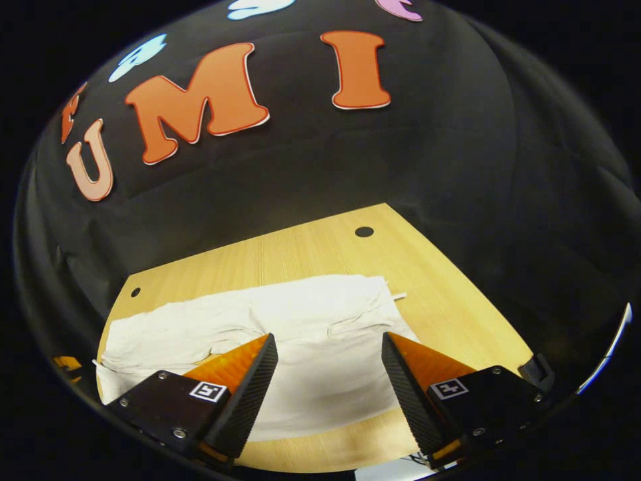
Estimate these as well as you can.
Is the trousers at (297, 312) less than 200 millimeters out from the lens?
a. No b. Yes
a
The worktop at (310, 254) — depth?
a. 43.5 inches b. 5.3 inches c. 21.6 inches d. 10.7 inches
c
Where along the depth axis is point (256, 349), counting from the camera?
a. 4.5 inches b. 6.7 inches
a
